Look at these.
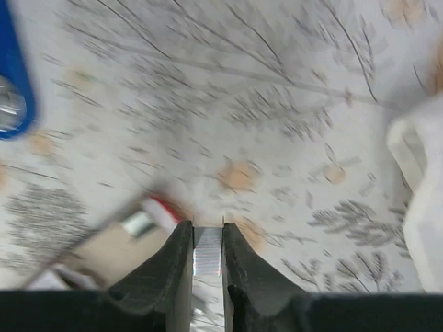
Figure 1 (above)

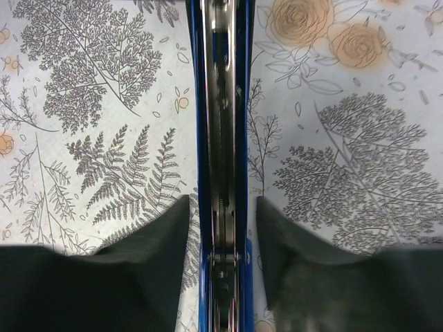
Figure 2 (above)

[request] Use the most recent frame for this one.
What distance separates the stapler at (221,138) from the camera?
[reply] Estimated at 4.2 inches.
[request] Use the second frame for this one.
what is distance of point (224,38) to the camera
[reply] Point (224,38) sits about 3.9 inches away.
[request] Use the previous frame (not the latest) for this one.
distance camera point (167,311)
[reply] About 2.4 inches from the camera.
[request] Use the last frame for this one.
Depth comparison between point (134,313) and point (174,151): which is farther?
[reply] Farther: point (174,151)
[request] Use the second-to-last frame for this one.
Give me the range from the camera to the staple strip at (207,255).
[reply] The camera is 6.2 inches from the staple strip at (207,255).
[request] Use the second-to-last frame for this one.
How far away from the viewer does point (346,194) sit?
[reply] About 7.3 inches from the camera.
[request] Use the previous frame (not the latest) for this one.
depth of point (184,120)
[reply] Somewhere near 6.9 inches.
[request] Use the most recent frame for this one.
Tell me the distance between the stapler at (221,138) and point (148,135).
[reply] Just about 3.9 inches.
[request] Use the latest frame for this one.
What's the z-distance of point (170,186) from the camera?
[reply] Looks like 7.3 inches.
